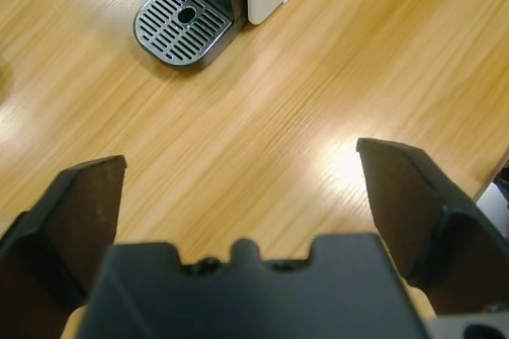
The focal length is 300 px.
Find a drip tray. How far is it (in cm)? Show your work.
Location: (178, 26)
Edges: (146, 3), (214, 53)
Span in the image = sqrt((214 - 146)^2 + (53 - 3)^2) = 84 px
True span: about 8.6 cm
Depth = focal length * true span / span in the image = 300 * 8.6 / 84 = 30.7 cm
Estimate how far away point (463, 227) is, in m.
0.07
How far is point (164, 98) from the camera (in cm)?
30.9
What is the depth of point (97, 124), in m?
0.31
